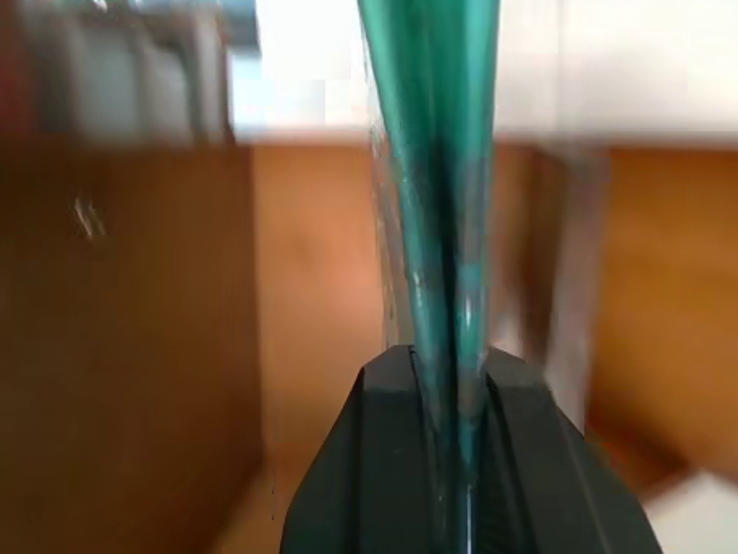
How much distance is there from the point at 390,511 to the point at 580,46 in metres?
0.334

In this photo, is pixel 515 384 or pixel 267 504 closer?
pixel 515 384

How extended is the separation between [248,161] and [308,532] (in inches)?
9.22

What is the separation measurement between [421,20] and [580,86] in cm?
30.8

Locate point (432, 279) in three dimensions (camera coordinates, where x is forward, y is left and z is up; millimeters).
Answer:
(74, -7, 0)

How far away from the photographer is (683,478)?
31.8 cm

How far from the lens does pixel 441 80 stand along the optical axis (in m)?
0.068

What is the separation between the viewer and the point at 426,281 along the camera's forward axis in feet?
0.244

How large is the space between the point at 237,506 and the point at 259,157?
15.5cm

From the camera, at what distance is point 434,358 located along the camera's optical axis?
7.7cm

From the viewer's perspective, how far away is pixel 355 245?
0.923 feet

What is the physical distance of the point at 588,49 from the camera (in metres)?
0.339

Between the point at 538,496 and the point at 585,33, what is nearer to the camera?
the point at 538,496

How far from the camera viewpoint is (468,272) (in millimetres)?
74

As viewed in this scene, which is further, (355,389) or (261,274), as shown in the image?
(261,274)

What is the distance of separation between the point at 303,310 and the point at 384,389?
219 millimetres

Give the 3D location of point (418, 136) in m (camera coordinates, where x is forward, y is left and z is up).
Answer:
(0.070, -0.005, 0.015)

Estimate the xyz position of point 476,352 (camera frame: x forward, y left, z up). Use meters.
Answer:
(0.077, -0.013, -0.009)

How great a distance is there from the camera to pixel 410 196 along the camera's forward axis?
7.2 cm

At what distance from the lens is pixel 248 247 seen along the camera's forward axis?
0.282 m
